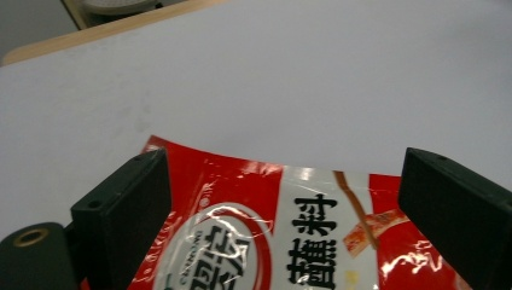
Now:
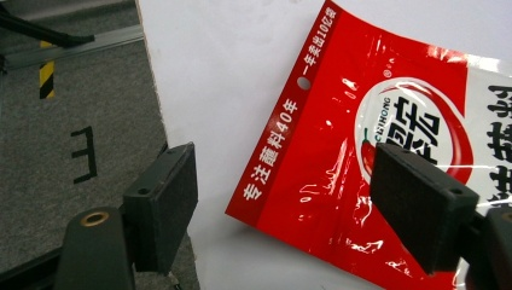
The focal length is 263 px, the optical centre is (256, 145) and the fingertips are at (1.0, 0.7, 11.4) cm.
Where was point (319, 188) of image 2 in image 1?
out of view
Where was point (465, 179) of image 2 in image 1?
out of view
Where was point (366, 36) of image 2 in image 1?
[190, 164]
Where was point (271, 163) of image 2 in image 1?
out of view
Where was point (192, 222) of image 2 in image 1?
out of view
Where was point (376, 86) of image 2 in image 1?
[189, 220]
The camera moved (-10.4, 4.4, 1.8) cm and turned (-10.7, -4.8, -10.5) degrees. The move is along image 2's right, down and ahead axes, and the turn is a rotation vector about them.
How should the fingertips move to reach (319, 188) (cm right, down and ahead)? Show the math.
In image 1: out of view, so can't triangulate
Depth ≈ 13.0 cm
Right of the camera = (x − centre x) × depth ÷ focal length = (319 − 256) × 13.0 ÷ 263 = 3.1 cm
Down from the camera = (y − centre y) × depth ÷ focal length = (188 − 145) × 13.0 ÷ 263 = 2.1 cm
Offset = (right, down, depth) − fingertips = (3.1, 2.1, 13.0) − (1.0, 0.7, 11.4) = (2.1, 1.4, 1.6) cm
Between the fingers? no
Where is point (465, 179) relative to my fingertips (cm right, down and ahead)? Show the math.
In image 1: out of view, so can't triangulate
Depth ≈ 13.1 cm
Right of the camera = (x − centre x) × depth ÷ focal length = (465 − 256) × 13.1 ÷ 263 = 10.4 cm
Down from the camera = (y − centre y) × depth ÷ focal length = (179 − 145) × 13.1 ÷ 263 = 1.7 cm
Offset = (right, down, depth) − fingertips = (10.4, 1.7, 13.1) − (1.0, 0.7, 11.4) = (9.4, 1.0, 1.7) cm
Between the fingers? no
